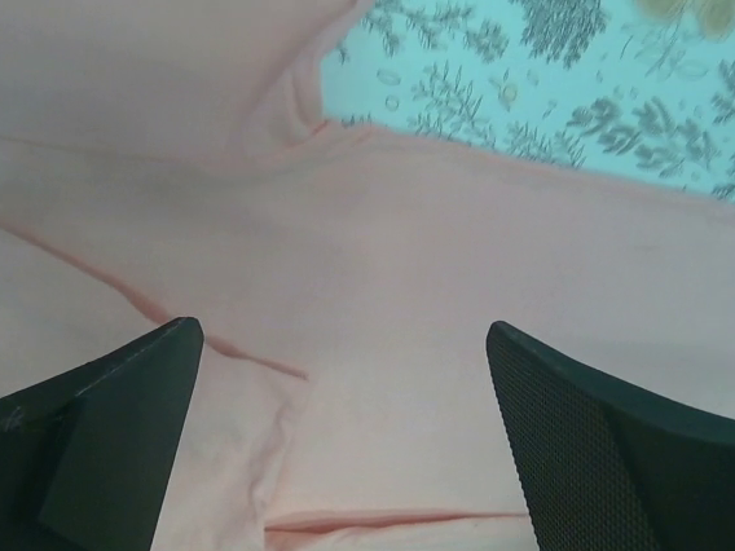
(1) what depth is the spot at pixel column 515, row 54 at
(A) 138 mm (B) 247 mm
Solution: (B)
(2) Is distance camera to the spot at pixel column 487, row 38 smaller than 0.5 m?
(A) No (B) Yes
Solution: (B)
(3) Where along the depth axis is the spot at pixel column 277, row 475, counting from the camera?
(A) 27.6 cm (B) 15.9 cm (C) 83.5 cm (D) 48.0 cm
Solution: (A)
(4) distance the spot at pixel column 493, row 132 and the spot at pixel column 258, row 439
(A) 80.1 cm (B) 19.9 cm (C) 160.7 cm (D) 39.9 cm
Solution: (B)
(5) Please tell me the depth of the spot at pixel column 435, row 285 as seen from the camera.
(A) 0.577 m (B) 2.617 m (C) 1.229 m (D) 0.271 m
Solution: (D)
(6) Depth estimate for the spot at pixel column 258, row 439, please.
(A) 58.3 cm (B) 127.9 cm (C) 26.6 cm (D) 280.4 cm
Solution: (C)
